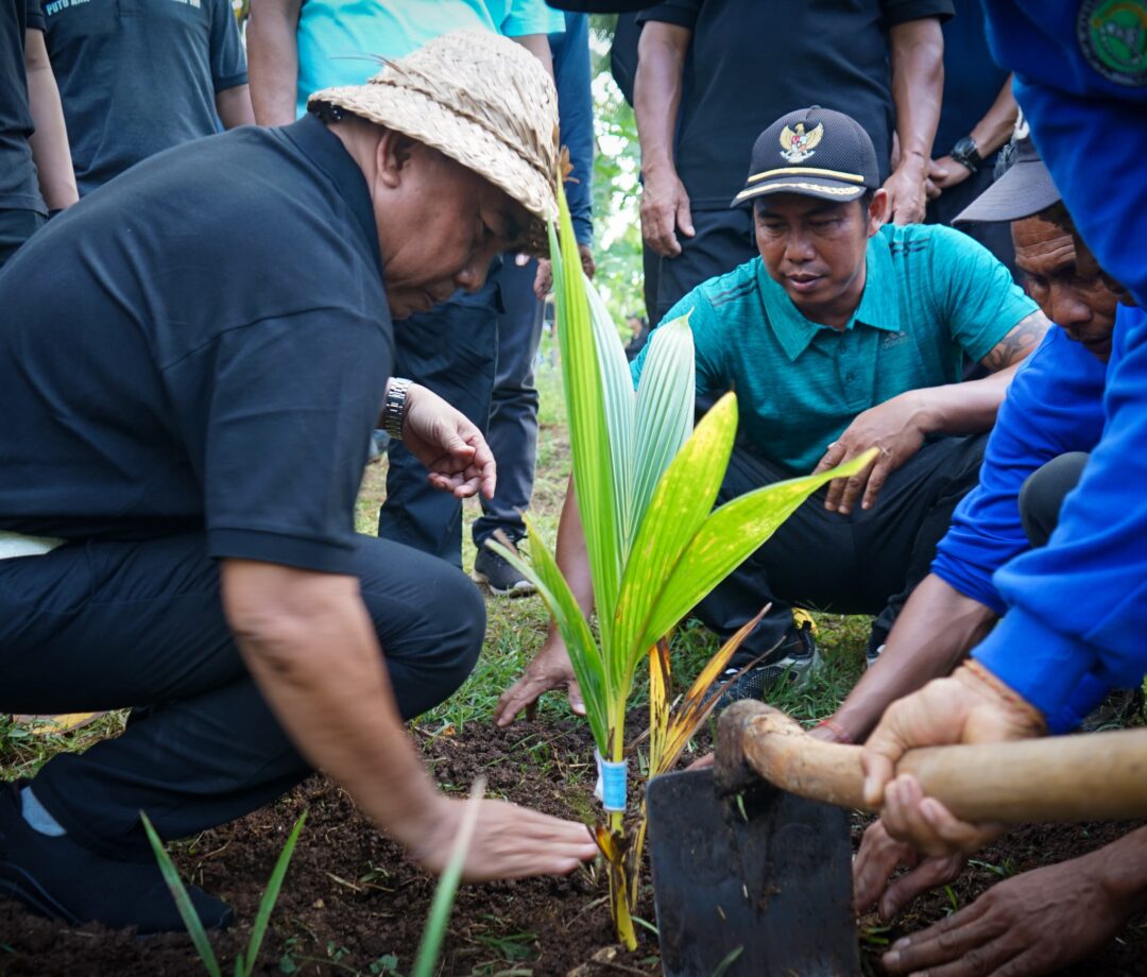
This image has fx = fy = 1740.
I need the actual distance from the woven straw hat seen at (471, 112) to the black cap with emblem seen at (812, 158), not the on-screen one. (Unit: m) Just the number.
0.84
ok so the person in light blue shirt seen at (836, 391) and the woven straw hat seen at (471, 112), which one is further away from the camera in this shot
person in light blue shirt
How far do you reckon the person in light blue shirt seen at (836, 391) is from the young palm plant seen at (642, 520), in m? Just the number.
0.86
Between the black sneaker seen at (776, 667) and the black trousers seen at (842, 545), what's the distance, in m? Just the number.
0.21
Depth to the black trousers seen at (842, 545), please. (Unit: m) Just the number.
2.66
Please tell me the depth of the black cap with emblem seen at (812, 158) as seen from the camera. (Unit: m) Just the number.
2.63
What's the z-distance of the black sneaker seen at (776, 667) from the camera, in m? Just the number.
2.67
